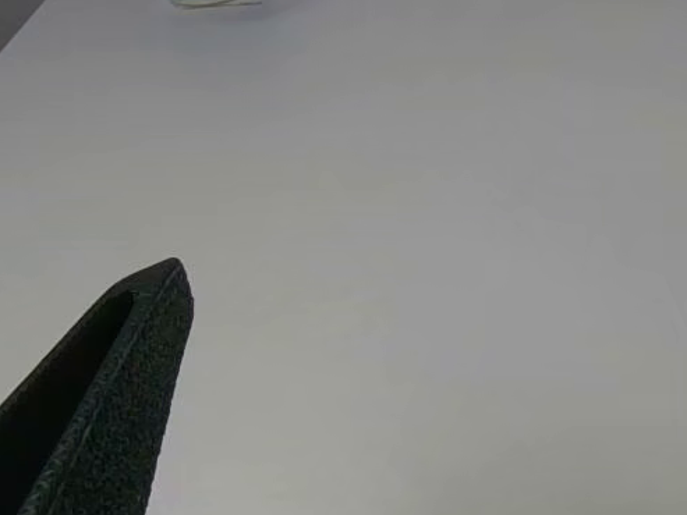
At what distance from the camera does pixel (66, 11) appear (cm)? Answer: Approx. 58.2 cm
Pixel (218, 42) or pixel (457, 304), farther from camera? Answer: Pixel (218, 42)
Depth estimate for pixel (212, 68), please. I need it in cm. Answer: Approx. 48.6 cm
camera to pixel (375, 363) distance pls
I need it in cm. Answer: Approx. 29.6 cm
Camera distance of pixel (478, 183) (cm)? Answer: Approx. 36.3 cm
